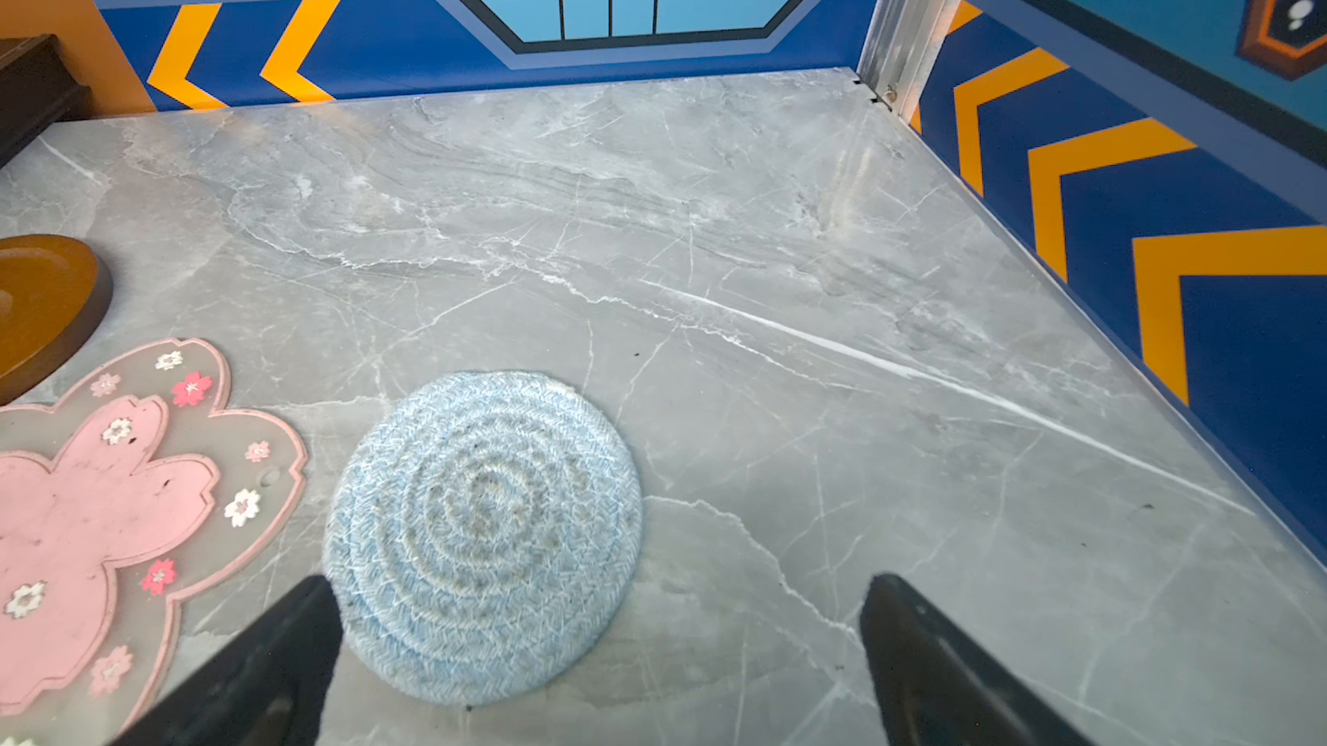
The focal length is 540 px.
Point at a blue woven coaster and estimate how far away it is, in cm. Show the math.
Pixel: (487, 507)
Edges: (326, 538), (640, 538)
Size in the image = 640 - 326 = 314 px
Physical size ≈ 10.5 cm
Distance from the camera = focal length · physical size / size in the image = 540 · 10.5 / 314 = 18.1 cm
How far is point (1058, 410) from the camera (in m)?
0.211
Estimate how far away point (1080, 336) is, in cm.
23.6
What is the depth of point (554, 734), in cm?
14.6
